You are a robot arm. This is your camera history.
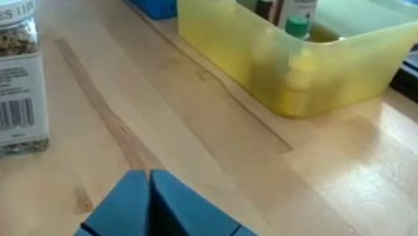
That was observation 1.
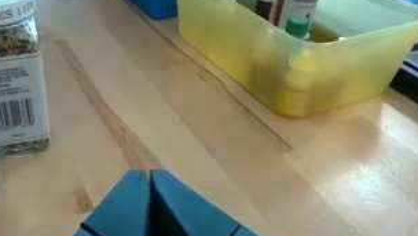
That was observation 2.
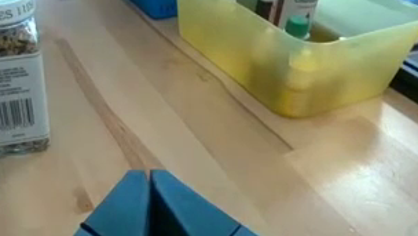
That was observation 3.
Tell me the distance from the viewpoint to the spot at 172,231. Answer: 8.4 cm
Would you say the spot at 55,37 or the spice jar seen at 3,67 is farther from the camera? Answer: the spot at 55,37
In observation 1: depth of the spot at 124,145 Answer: 30.6 cm
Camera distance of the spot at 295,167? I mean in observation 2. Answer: 31.1 cm
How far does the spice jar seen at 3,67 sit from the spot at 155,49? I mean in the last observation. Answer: 19.8 cm
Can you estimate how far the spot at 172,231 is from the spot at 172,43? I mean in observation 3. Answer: 36.5 cm
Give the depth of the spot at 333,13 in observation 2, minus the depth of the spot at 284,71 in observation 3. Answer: 10.7 cm
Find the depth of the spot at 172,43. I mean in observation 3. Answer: 43.5 cm
